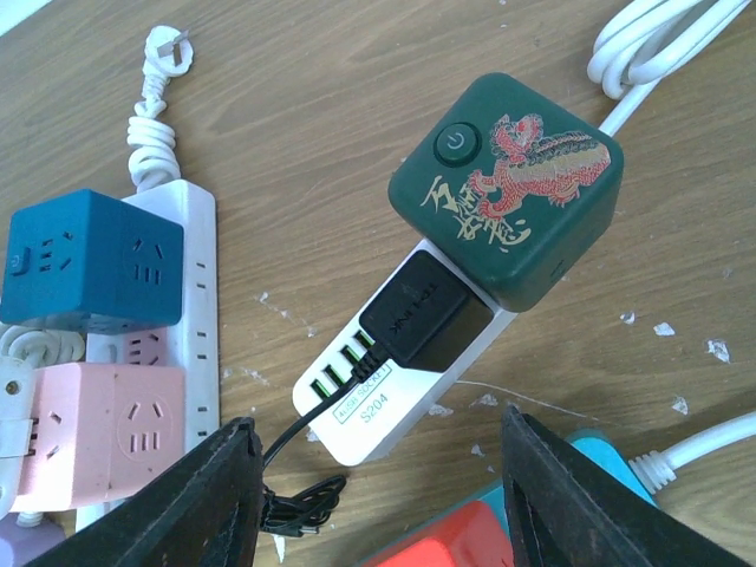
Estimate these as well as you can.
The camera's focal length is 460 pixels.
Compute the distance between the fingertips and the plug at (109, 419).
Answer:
0.161 metres.
